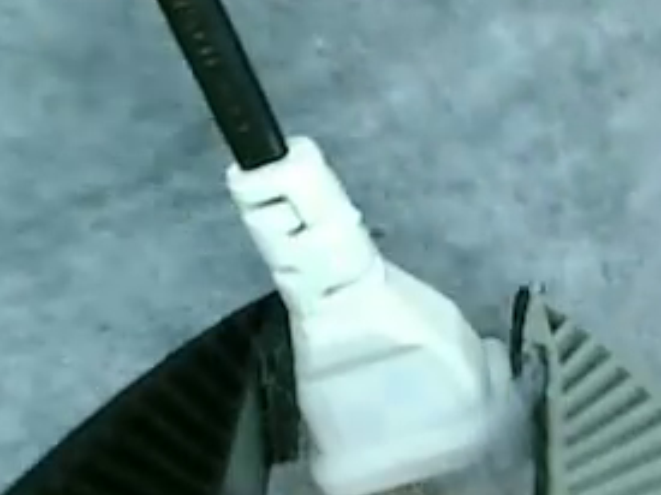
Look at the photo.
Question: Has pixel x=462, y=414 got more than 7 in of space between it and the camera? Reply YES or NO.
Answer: NO

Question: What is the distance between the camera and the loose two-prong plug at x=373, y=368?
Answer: 0.114 m

